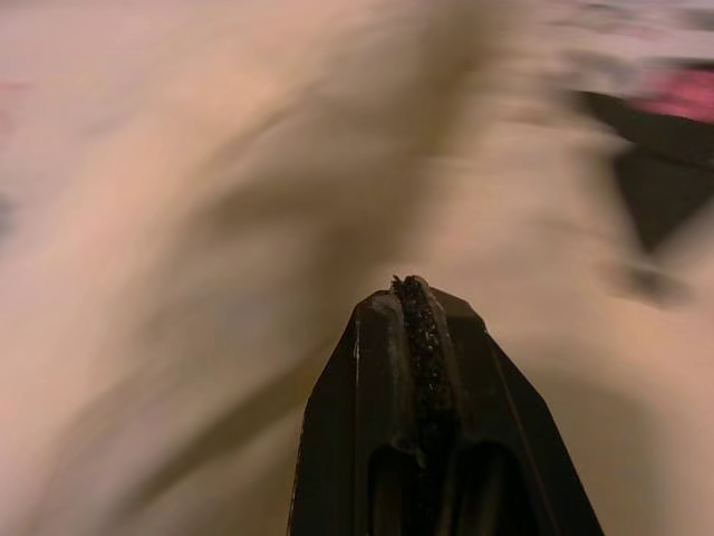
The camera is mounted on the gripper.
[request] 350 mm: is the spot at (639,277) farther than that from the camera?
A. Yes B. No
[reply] B
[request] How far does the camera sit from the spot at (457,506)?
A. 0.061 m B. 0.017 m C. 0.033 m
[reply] A
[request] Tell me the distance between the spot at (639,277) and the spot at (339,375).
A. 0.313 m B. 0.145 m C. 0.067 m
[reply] B
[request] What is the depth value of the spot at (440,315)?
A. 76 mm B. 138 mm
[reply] A
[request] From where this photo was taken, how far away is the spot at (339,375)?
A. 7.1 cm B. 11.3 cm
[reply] A
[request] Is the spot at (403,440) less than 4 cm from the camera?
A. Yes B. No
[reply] B
